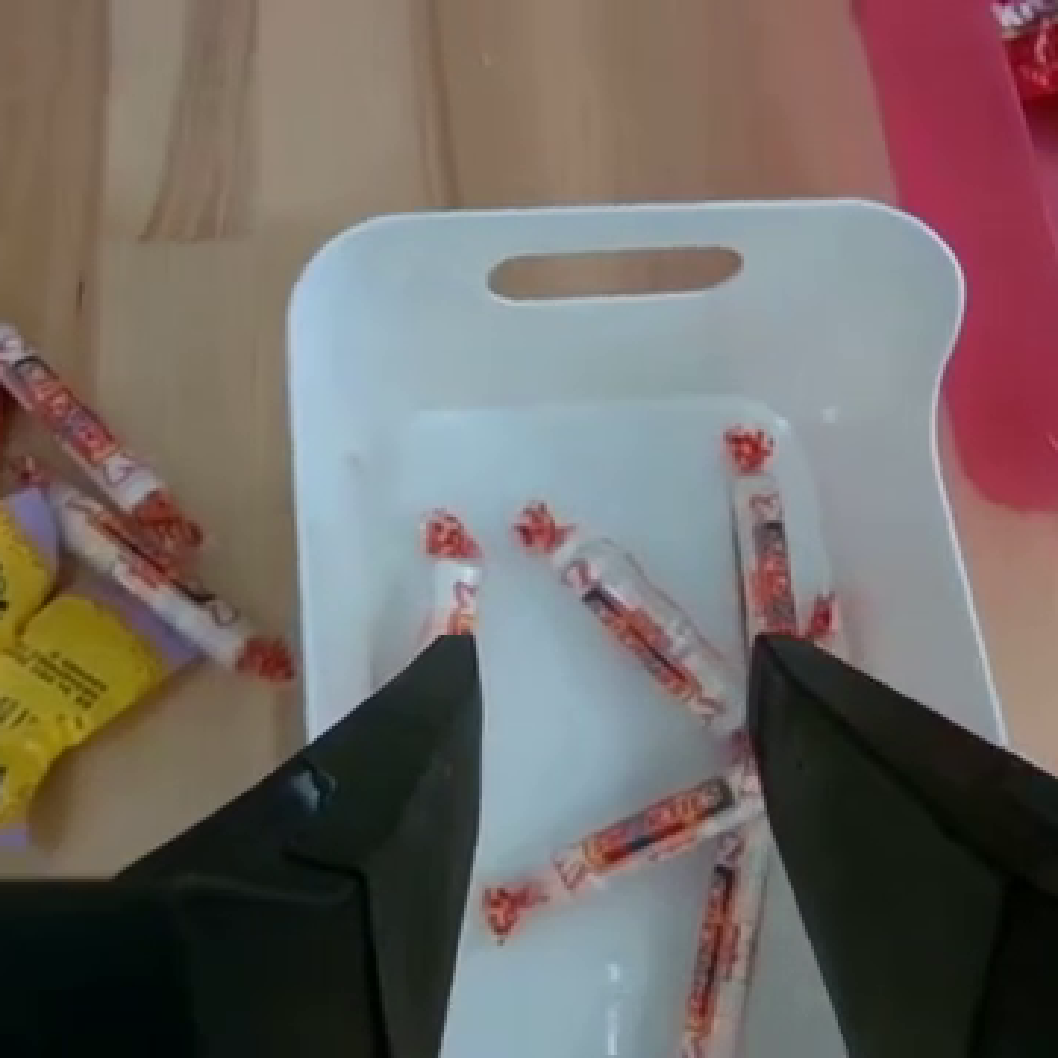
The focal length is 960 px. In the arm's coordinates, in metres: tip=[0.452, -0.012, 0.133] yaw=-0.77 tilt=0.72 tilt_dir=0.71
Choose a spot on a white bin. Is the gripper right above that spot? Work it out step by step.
White bin: pixel (486, 401)
Where the gripper would land: (553, 789)
Offset right in the picture ≈ -0.019 m
Offset up in the picture ≈ 0.099 m
Picture right, in the arm's axes = (cos(yaw), sin(yaw)) = (cos(-0.77), sin(-0.77)) = (0.718, -0.696)
Picture up, in the arm's axes = (-sin(yaw), cos(yaw)) = (0.696, 0.718)
Move = offset right × picture right + offset up × picture up = -0.019 × (0.718, -0.696) + 0.099 × (0.696, 0.718) = (0.055, 0.084) m
New position = tip + move = (0.452, -0.012) + (0.055, 0.084) = (0.507, 0.072) m
Distance to move = √(0.055² + 0.084²) = 0.100 m
Lined up (within 0.02 m)? 0.100 ≥ 0.02, so no
